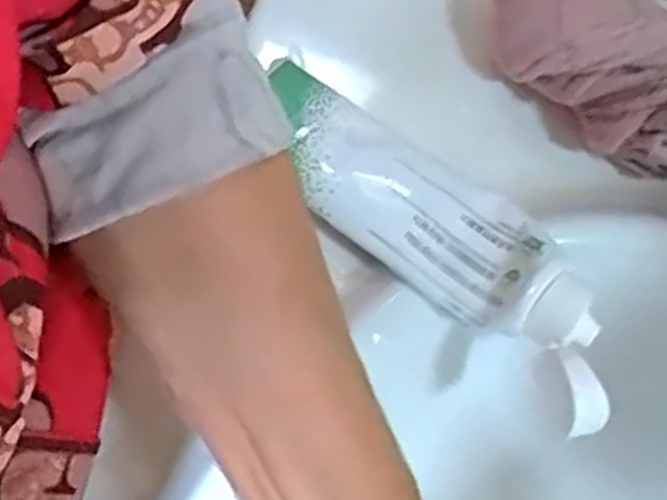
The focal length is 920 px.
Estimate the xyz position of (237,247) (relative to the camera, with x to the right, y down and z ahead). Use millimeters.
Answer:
(-27, -1, 260)

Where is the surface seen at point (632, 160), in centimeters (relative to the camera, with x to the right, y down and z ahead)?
(13.0, -3.9, 39.6)

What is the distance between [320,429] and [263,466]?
22mm

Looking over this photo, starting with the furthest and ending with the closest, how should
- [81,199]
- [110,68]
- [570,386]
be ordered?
[570,386] → [81,199] → [110,68]

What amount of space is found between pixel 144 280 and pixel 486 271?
0.501 ft

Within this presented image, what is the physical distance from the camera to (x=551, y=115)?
0.418 metres

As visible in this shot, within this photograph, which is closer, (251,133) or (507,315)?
(251,133)

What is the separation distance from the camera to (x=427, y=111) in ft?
1.370

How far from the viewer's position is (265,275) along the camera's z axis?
10.30 inches

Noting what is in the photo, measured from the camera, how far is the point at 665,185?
1.343 ft

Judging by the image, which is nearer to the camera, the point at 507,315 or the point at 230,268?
the point at 230,268

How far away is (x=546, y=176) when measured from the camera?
1.320 ft

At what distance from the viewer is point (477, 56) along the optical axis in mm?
430

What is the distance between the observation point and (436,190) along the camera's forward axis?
38.1 centimetres

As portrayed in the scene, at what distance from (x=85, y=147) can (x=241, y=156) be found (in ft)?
0.153

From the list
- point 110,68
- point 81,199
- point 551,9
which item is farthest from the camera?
point 551,9

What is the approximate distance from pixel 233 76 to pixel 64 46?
5.2 cm

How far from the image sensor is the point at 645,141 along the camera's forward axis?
372 mm

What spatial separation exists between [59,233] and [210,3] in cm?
8.4

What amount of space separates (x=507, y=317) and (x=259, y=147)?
139 millimetres

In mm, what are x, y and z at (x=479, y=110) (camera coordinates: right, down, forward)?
(68, -64, 419)

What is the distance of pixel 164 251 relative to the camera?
264 millimetres

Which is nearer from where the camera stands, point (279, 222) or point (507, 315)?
point (279, 222)
